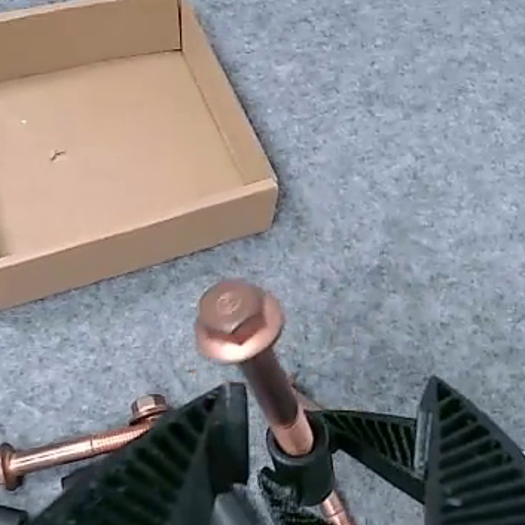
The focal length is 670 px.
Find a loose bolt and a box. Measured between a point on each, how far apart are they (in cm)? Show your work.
Loose bolt: pixel (61, 455), depth ≈ 30.6 cm
Box: pixel (115, 247), depth ≈ 33.2 cm
Offset across the image ≈ 9.7 cm
Depth offset = 33.2 − 30.6 = 2.6 cm
Distance = √(offset across the image² + depth offset²) = √(9.7² + 2.6²) = 10.0 cm
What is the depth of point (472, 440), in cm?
11.1
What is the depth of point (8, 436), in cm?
32.0
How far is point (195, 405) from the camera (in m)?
0.122
